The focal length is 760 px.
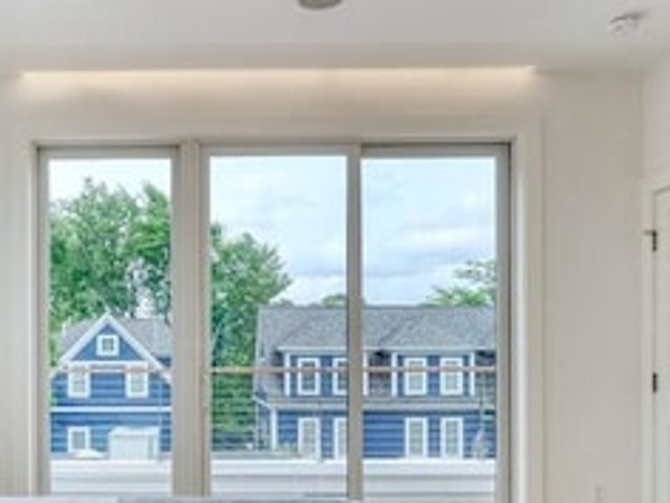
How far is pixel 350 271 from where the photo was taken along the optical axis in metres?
4.29

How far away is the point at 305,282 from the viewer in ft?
13.9

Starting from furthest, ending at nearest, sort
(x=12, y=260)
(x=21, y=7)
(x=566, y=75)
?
(x=566, y=75) > (x=12, y=260) > (x=21, y=7)

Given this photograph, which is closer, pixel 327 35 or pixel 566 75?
pixel 327 35

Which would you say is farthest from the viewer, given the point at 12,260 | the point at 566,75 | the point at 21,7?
the point at 566,75

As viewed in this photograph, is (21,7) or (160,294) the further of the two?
(160,294)

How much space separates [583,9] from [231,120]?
1.65 metres

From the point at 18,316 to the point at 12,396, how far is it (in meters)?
0.42

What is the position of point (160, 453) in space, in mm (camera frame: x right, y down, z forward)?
(-954, 1092, 3952)

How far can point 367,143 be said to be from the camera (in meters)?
4.42

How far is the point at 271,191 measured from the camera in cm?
429

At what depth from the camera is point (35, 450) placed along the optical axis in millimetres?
3772

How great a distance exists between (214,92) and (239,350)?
136cm

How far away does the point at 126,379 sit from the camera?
398 cm

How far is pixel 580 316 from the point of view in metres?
4.32

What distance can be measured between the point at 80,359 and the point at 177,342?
545 mm

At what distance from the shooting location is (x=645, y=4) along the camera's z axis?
3.82 m

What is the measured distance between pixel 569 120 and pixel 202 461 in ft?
8.58

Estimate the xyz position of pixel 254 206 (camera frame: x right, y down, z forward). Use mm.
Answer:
(-472, -232, 4251)

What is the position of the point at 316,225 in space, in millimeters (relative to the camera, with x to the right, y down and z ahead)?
(-138, -120, 4308)

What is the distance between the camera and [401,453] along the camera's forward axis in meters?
4.28

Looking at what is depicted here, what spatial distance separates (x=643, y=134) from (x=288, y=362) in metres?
2.16
